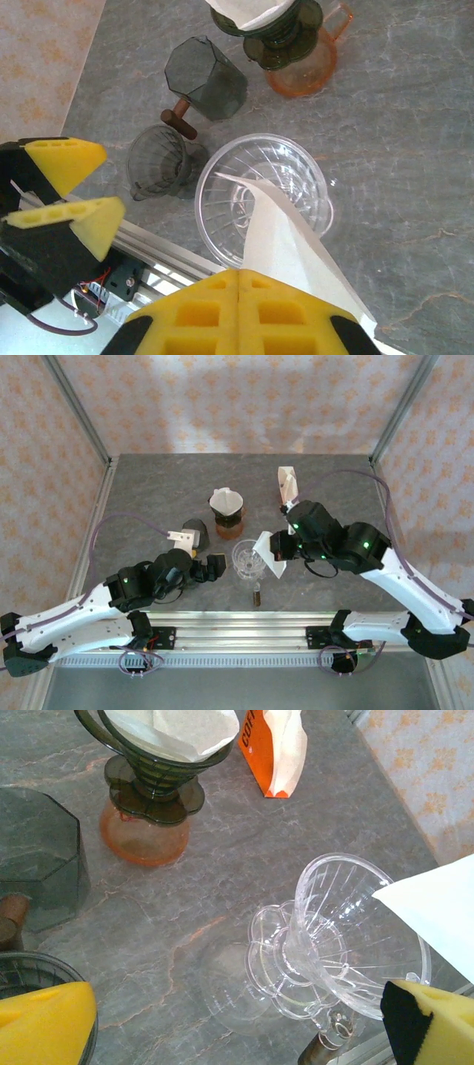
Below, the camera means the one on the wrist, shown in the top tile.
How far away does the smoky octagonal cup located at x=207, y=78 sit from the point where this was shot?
37.1 centimeters
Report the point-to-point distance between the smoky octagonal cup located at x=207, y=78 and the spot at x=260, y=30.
12.0 centimeters
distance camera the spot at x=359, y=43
39.1 centimeters
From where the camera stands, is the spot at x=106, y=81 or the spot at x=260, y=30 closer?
the spot at x=260, y=30
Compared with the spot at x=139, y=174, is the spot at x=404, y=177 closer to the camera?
yep
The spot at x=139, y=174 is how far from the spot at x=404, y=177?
35.3 centimeters
